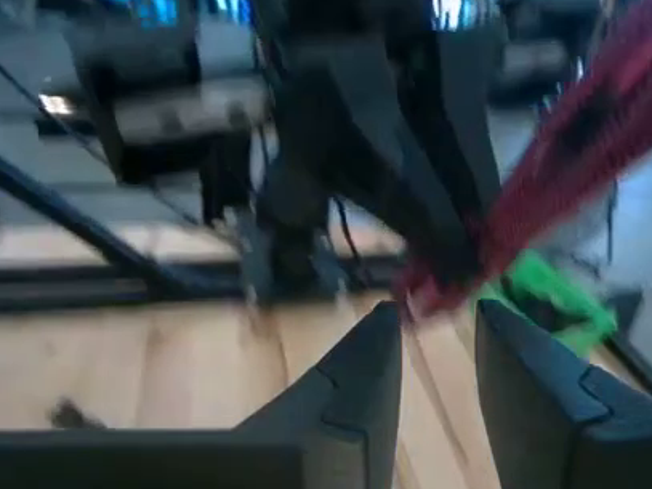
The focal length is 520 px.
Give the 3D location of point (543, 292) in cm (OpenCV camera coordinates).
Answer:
(28.3, 6.2, 64.5)

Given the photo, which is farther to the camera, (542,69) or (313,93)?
(542,69)

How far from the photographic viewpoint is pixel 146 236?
2.463ft

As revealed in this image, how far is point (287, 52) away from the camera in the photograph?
5.91 inches

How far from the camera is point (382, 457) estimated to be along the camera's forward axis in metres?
0.070

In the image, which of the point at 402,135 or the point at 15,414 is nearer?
the point at 402,135

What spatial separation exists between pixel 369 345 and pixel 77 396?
499 millimetres

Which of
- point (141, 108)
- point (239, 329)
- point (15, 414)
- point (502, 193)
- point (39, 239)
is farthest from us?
point (39, 239)

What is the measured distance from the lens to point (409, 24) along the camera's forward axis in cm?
17.2

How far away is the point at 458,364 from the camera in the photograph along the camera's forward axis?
22.35 inches

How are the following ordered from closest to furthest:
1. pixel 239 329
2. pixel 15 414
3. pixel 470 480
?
pixel 470 480 < pixel 15 414 < pixel 239 329

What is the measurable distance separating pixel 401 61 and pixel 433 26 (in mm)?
17

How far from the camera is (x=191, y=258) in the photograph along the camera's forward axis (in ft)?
2.226

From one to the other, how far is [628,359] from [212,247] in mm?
548

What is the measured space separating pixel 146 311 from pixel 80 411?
0.484ft

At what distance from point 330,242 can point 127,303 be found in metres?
0.255

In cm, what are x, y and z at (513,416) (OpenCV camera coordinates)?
(3.1, 2.8, 8.2)

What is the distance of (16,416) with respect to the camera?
48.6 centimetres

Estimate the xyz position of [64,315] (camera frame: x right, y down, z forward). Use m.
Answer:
(-0.280, 0.076, 0.605)

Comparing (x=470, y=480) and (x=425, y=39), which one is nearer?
(x=425, y=39)

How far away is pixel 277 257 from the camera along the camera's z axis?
0.638 meters

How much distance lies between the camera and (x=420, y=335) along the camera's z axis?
60.7cm

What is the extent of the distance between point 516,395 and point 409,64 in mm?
130
